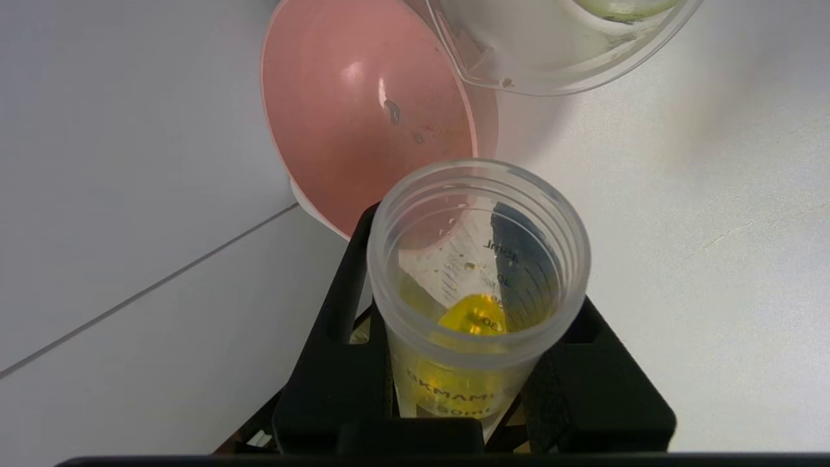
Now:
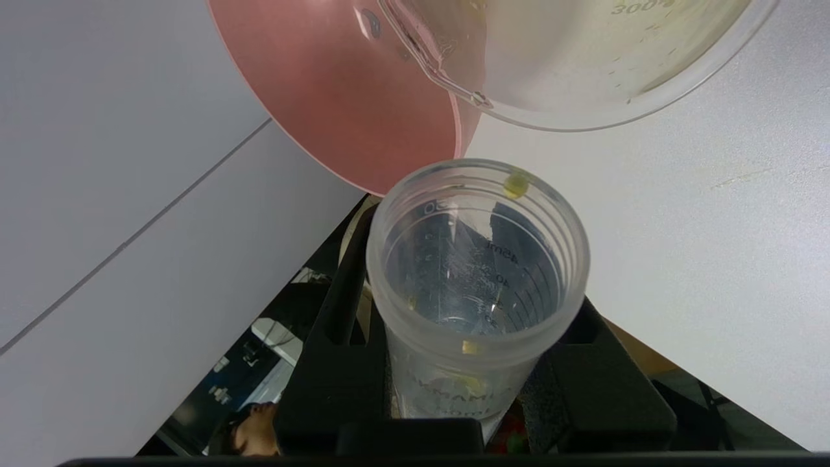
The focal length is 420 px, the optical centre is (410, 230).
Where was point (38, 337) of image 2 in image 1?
out of view
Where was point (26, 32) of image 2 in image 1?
[106, 85]
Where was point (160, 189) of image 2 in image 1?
[166, 257]
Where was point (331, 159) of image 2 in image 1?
[345, 223]
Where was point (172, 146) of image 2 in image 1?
[189, 216]
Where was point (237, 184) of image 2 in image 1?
[237, 272]
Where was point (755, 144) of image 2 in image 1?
[732, 200]
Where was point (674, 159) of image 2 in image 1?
[663, 223]
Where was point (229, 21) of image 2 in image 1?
[276, 95]
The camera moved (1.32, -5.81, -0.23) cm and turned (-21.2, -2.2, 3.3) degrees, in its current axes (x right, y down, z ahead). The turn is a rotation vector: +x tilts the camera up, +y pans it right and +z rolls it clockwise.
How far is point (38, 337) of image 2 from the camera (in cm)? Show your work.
In image 1: out of view, so can't triangulate
Depth by eye ≈ 30.4 cm
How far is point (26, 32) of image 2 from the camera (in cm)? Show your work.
In image 1: (106, 85)
Lens distortion: small
With the camera's turn undone = (106, 85) rotated by (21.2, 2.2, -3.3) degrees = (52, -93)
Shift in y = -93 − 32 = -125 px
Pixels from centre = -93 − 230 = -323 px
Depth = (focal length × move down − pixels from centre × move ahead) ÷ shift = (420 × (-5.81) − (-323) × (-0.23)) ÷ (-125) = (-2440.2 − 74.29) ÷ (-125) = -2514.49 ÷ (-125) = 20.1 cm
